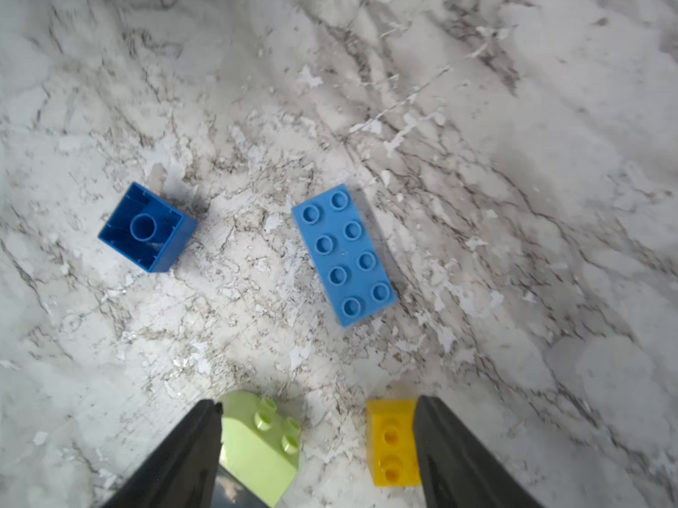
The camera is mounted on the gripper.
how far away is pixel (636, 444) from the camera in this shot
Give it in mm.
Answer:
194 mm.
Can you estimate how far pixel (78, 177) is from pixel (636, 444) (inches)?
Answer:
13.8 in.
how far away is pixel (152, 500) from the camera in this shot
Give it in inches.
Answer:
2.2 in.
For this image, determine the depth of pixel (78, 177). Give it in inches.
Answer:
6.4 in.
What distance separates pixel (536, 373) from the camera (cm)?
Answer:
18.9 cm.
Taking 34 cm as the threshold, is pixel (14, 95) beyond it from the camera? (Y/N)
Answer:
N.
